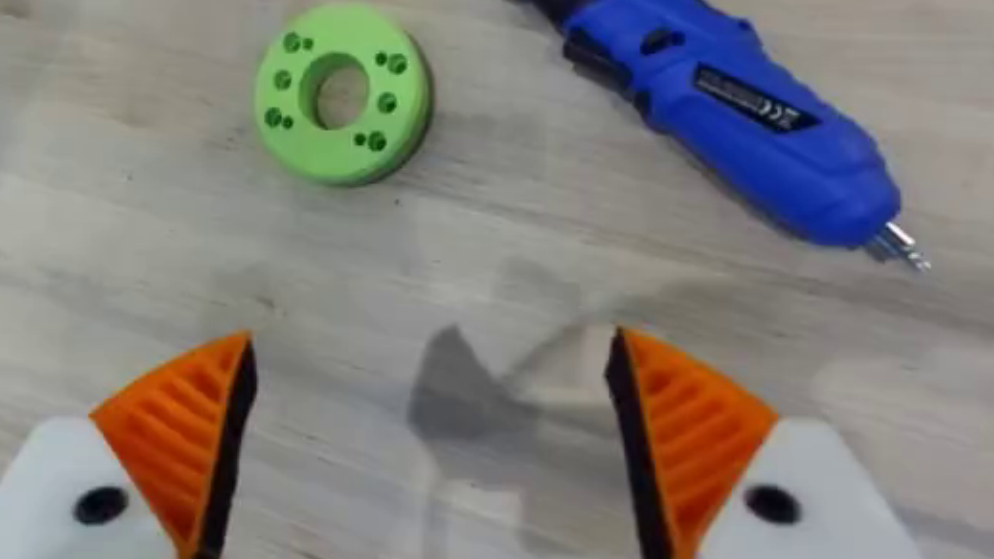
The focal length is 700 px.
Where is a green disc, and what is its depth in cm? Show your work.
Location: (339, 35)
Edges: (281, 34), (405, 159)
Size in pixels = √((405 − 281)² + (159 − 34)²) = 176 px
Real size ≈ 9.1 cm
Depth = focal length × real size / size in pixels = 700 × 9.1 / 176 = 36.2 cm
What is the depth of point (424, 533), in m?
0.360
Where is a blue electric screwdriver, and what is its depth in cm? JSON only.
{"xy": [675, 52], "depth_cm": 28.7}
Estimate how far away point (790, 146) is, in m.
0.274
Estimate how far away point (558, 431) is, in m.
0.342
